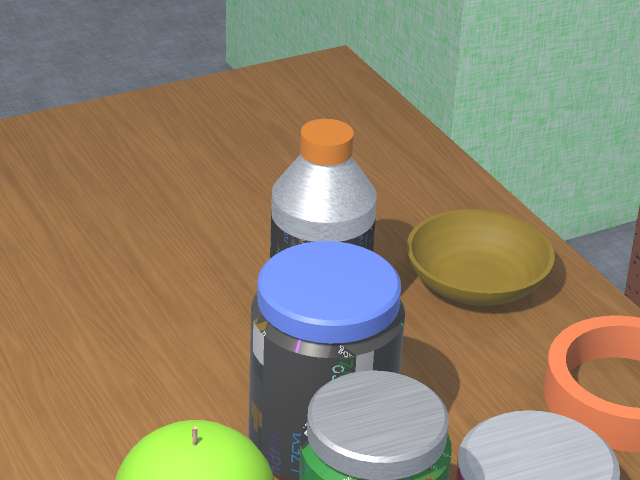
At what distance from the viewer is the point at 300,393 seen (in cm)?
87.7

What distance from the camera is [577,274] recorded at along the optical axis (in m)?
1.094

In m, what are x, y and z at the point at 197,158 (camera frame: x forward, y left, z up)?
(1.193, 0.086, 0.057)

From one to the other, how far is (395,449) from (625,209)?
1.966 meters

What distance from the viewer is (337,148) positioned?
95.3 centimetres

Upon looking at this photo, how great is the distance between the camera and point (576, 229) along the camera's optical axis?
2676mm

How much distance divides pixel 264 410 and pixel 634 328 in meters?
0.245

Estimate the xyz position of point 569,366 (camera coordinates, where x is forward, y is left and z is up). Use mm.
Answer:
(1006, -148, -75)

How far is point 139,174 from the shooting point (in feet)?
3.847

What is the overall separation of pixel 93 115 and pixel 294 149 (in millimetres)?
152

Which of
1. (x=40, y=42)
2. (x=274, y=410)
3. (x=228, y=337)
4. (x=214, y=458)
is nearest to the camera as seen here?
(x=214, y=458)

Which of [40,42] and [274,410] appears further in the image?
[40,42]

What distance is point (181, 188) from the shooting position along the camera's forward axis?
1.160m

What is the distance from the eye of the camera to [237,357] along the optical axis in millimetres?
1009

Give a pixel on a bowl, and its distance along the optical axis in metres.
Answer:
[480, 256], 1.099 metres

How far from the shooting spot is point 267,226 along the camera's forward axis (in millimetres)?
1126

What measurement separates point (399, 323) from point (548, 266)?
19.9 cm

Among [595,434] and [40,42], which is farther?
[40,42]
